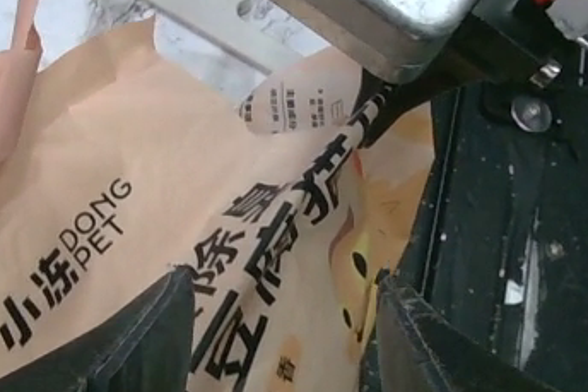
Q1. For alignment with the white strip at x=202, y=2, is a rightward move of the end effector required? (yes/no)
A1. No

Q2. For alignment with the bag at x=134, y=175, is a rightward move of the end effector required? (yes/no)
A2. No

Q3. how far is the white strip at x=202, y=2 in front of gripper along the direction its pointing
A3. 30.2 cm

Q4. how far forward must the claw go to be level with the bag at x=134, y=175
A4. 6.9 cm

